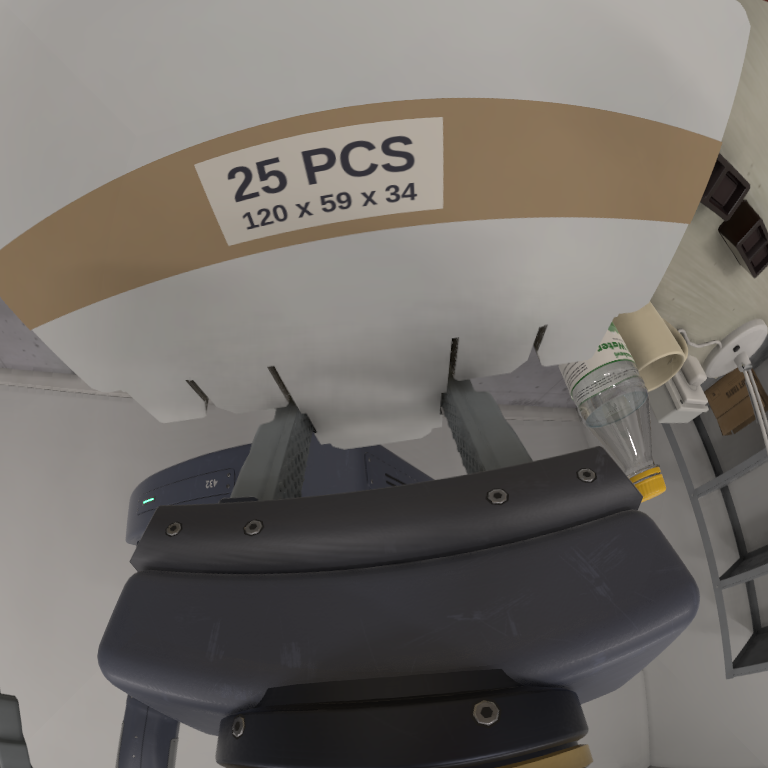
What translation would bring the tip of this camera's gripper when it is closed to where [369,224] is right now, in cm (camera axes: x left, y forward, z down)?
(-0.1, -8.6, -4.1)

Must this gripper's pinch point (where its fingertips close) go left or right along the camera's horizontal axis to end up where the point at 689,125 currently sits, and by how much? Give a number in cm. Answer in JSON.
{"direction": "right", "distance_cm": 8.1}

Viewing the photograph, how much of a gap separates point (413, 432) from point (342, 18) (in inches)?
6.16

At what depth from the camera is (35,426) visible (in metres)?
1.204

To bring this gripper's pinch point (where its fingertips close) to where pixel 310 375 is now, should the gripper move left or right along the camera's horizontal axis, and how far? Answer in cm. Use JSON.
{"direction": "left", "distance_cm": 2.1}

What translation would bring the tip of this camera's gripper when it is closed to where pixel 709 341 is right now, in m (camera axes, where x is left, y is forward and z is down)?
(-0.556, 0.282, -0.077)

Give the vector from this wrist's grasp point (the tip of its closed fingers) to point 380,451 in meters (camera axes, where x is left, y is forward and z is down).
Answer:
(-0.001, 0.214, 0.066)

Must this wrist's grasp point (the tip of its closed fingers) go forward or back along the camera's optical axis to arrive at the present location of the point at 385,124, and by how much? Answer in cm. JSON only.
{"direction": "back", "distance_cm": 10.6}

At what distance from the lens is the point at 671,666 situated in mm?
1191

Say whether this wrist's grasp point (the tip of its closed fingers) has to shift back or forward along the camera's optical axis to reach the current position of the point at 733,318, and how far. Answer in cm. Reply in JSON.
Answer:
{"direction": "forward", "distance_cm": 23.5}

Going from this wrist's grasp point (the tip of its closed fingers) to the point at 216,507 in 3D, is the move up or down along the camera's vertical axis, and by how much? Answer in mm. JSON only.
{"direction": "down", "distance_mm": 24}

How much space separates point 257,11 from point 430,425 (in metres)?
0.159

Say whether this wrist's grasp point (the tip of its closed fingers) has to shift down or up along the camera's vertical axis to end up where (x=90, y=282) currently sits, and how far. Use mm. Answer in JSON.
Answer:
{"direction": "up", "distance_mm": 32}

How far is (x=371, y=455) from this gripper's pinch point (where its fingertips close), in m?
0.199

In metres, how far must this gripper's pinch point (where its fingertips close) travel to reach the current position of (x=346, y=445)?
0.030

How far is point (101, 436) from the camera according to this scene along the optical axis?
1.330 metres

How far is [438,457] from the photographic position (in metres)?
1.837

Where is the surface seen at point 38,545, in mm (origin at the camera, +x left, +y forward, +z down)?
(1468, 953, 686)

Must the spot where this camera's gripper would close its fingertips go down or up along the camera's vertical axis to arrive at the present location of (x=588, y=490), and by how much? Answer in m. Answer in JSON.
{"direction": "down", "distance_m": 0.017}

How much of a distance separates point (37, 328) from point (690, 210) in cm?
20.8
